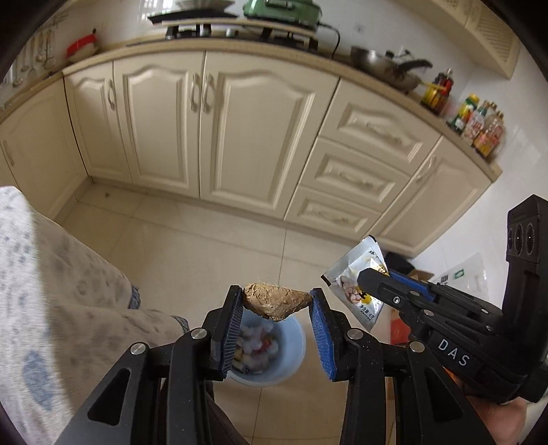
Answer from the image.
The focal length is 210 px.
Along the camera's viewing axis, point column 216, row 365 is 6 cm out.
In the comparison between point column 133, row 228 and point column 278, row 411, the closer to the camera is point column 278, row 411.
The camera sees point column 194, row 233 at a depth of 89 cm.
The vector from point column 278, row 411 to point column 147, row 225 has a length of 92 cm.
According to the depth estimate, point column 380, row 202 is 75 cm from the camera.
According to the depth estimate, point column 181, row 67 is 43 cm from the camera.
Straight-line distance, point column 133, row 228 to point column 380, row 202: 104 cm.
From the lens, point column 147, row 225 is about 85 cm away.
